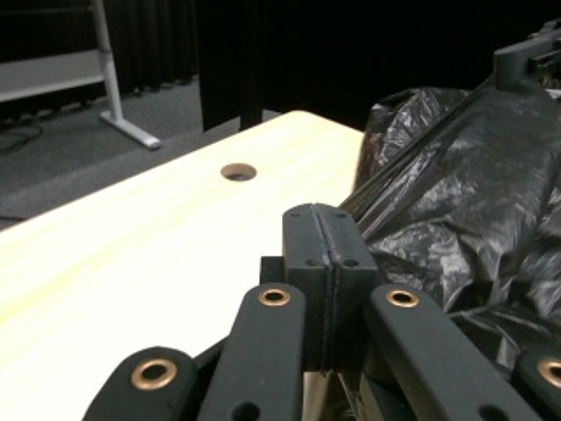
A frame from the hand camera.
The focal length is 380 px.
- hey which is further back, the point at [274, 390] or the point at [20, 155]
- the point at [20, 155]
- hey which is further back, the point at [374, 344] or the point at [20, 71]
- the point at [20, 71]
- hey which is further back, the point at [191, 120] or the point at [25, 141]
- the point at [191, 120]
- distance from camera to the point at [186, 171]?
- 0.52 m
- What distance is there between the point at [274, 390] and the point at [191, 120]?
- 2.30 m
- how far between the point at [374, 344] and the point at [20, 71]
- 2.10 m
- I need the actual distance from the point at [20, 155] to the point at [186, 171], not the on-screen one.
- 1.67 m
